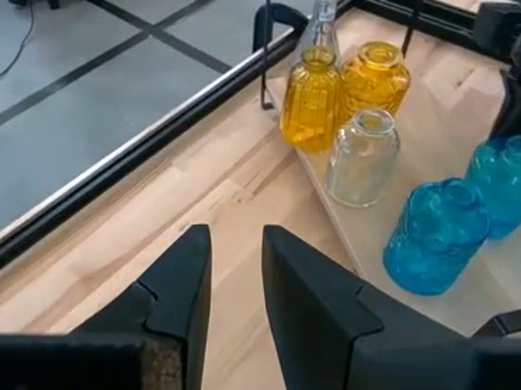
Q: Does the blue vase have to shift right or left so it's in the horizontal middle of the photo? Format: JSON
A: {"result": "left"}
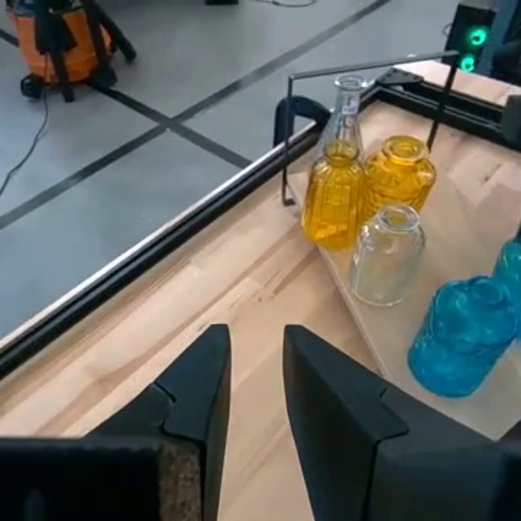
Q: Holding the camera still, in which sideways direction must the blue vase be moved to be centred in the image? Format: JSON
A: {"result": "left"}
